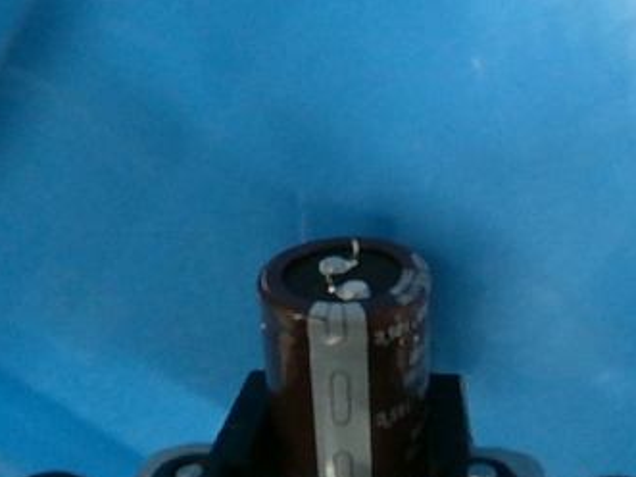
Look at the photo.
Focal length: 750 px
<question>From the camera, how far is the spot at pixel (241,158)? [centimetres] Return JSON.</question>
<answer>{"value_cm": 14.3}</answer>
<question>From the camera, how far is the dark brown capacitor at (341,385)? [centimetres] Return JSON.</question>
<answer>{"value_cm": 12.0}</answer>
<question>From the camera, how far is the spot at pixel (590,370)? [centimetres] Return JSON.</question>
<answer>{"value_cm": 15.5}</answer>
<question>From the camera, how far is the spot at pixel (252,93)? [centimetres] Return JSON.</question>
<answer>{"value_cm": 13.7}</answer>
